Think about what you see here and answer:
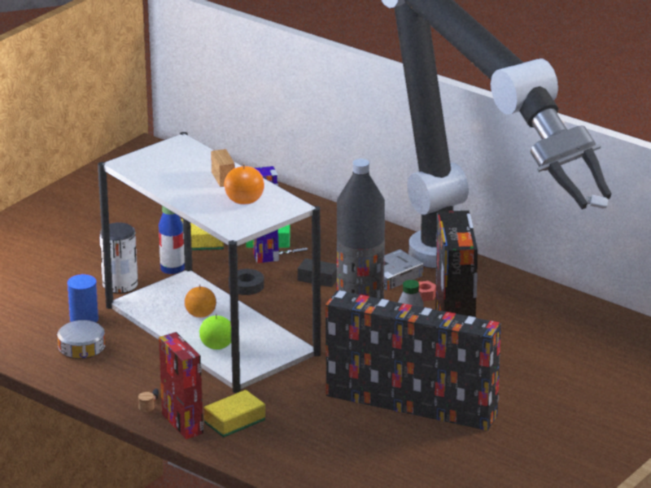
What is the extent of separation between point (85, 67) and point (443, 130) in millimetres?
813

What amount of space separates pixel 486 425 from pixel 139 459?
5.037ft

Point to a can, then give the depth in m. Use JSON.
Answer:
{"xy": [122, 257], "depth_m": 4.656}

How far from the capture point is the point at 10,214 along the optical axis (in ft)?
16.309

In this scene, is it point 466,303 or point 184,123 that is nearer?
point 466,303

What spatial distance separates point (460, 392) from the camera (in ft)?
14.006

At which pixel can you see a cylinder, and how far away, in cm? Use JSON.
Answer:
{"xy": [146, 402], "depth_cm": 433.2}

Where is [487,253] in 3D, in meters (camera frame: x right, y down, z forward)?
(0.318, 0.018, 4.881)

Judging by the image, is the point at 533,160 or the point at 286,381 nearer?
the point at 286,381

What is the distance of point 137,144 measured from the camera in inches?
206.14

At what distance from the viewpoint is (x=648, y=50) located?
7.731m

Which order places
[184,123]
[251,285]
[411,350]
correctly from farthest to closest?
[184,123], [251,285], [411,350]

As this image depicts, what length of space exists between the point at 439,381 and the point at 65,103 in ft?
3.868

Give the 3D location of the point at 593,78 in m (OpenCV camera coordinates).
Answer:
(0.817, -0.505, 7.555)

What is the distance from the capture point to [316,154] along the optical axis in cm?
506.6

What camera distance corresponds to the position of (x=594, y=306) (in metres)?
4.650

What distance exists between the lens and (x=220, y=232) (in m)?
4.282

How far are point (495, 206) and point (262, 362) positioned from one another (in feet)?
2.089

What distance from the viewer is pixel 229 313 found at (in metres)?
4.611
